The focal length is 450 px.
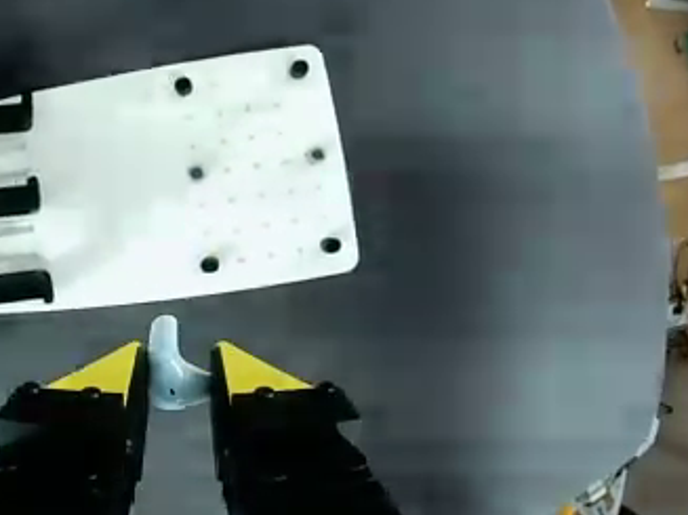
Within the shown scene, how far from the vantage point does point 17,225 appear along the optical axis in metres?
0.245

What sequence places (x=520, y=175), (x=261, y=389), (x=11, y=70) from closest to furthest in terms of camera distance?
(x=261, y=389)
(x=11, y=70)
(x=520, y=175)

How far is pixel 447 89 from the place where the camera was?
32.7cm

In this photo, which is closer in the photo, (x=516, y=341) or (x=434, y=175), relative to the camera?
(x=434, y=175)

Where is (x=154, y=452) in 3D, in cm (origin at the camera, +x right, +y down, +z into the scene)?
(-12.7, 15.1, 28.8)

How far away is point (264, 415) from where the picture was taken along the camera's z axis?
0.088 m

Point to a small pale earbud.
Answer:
[167,368]

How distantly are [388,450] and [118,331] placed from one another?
22.5cm

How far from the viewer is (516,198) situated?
0.348 m

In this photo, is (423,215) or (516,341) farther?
(516,341)

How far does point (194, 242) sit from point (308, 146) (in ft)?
0.328

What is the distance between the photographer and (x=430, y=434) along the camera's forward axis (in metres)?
0.342

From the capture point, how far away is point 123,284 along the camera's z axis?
268 millimetres

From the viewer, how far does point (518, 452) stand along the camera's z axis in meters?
0.372

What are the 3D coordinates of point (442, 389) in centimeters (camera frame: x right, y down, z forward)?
(8.4, 10.5, 34.1)

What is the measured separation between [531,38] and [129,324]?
1.343 feet

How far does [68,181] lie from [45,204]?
0.024m

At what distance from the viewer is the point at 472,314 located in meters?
0.342
